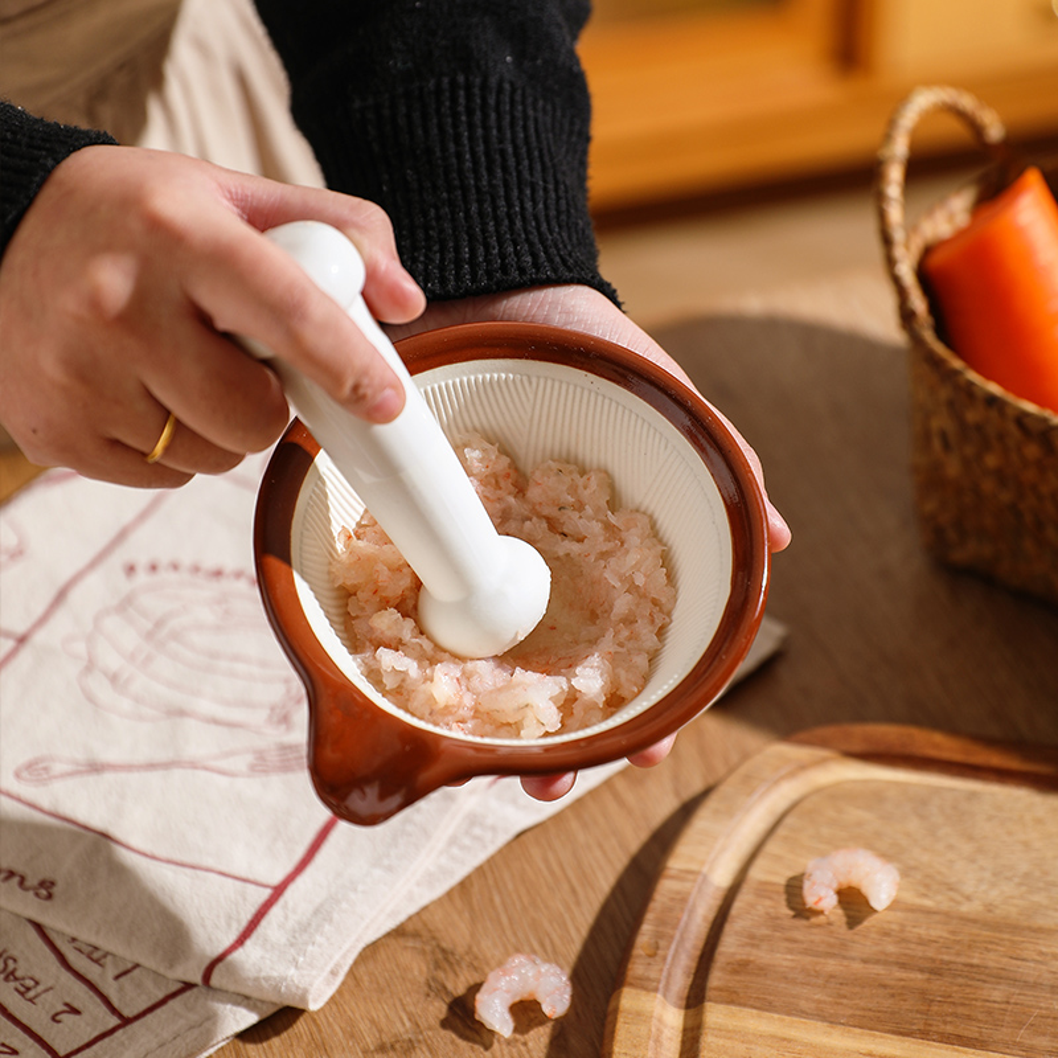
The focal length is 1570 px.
1. How far back from the lens is the white ceramic pestle?
approx. 409 mm
2. Give an estimate of the overall length of the white ceramic pestle.
approx. 128 mm
